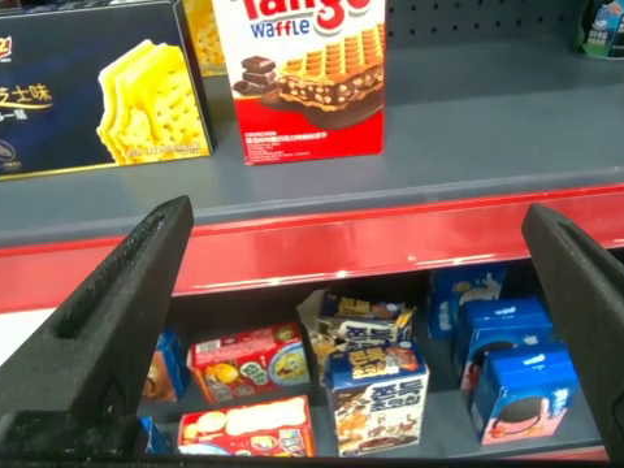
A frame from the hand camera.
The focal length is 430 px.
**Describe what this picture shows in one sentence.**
Two dark gripper fingers reach toward shelves stocked with colorful boxes of packaged snacks.

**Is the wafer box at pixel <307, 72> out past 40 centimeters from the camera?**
Nope

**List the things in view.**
There are red, blue and dark snack boxes, a partly visible container, shelves with a red front edge, and two black gripper fingers.

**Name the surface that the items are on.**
Dark grey store shelves

